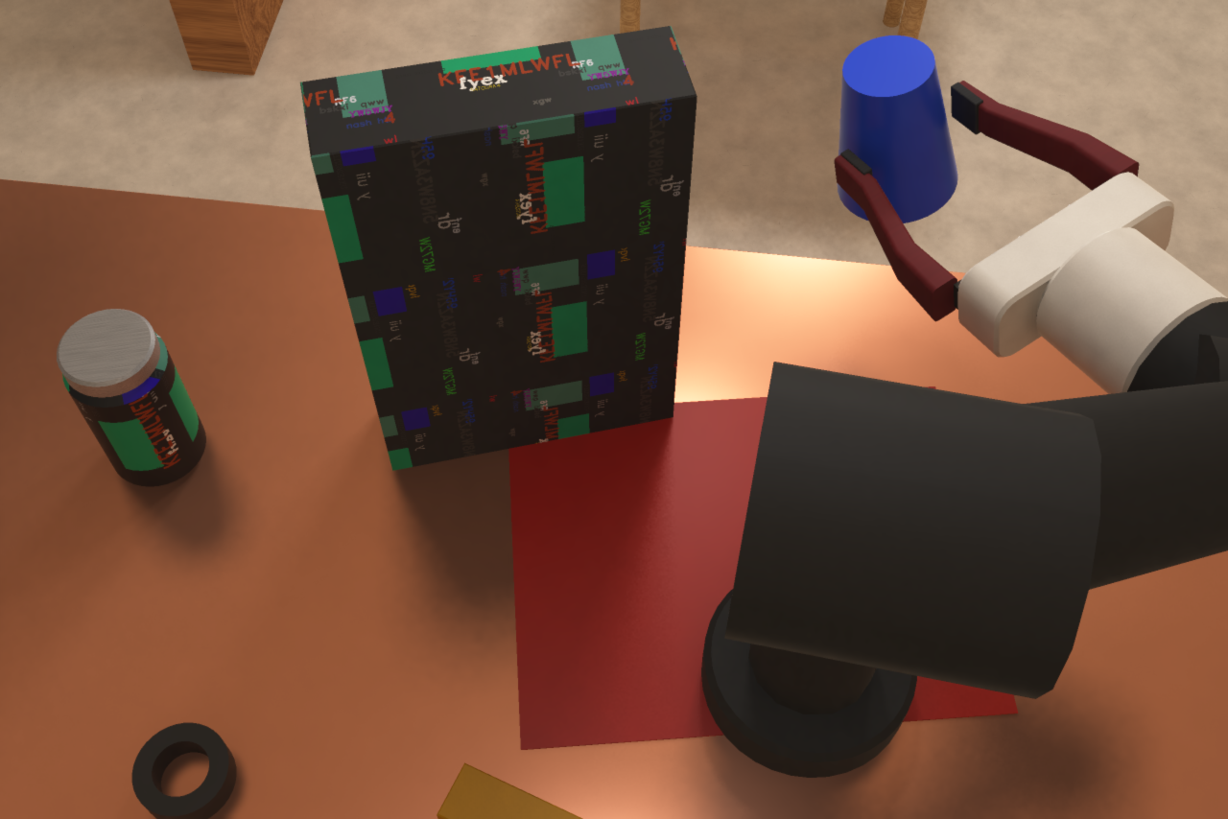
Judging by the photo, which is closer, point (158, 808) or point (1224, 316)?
point (1224, 316)

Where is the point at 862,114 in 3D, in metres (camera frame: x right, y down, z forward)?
(0.145, -0.172, 0.780)

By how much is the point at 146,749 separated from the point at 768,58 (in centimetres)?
171.6

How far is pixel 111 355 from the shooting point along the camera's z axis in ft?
2.595

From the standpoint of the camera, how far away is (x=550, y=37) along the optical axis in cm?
222.9

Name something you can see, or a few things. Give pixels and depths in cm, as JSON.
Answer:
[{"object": "box", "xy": [511, 238], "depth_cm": 72.1}, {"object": "cup", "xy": [898, 125], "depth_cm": 77.7}]

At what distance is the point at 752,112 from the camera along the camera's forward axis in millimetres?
2135

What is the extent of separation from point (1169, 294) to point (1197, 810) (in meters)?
0.312

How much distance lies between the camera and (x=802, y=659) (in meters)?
0.702

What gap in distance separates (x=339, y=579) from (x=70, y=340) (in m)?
0.216

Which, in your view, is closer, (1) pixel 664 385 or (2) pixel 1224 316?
(2) pixel 1224 316

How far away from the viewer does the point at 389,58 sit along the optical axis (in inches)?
86.65

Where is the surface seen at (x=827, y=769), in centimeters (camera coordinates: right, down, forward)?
(12.1, 20.4, 75.9)

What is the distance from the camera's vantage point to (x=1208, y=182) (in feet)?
6.744

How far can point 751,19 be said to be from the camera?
225.6 cm

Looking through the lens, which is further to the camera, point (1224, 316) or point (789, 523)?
point (1224, 316)

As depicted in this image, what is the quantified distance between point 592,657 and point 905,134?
0.363 metres

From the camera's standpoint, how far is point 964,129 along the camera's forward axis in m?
2.116
